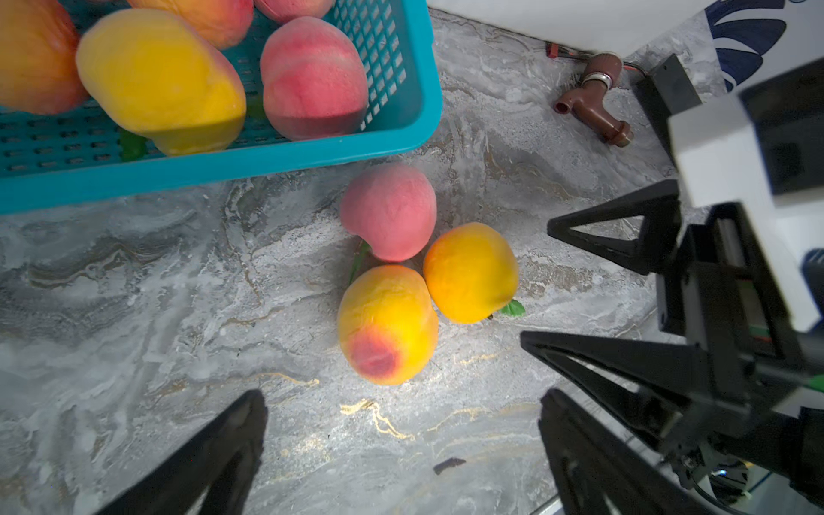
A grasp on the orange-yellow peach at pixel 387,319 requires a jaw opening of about 70 mm.
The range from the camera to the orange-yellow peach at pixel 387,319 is 194 mm.
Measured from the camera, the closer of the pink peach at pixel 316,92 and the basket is the basket.
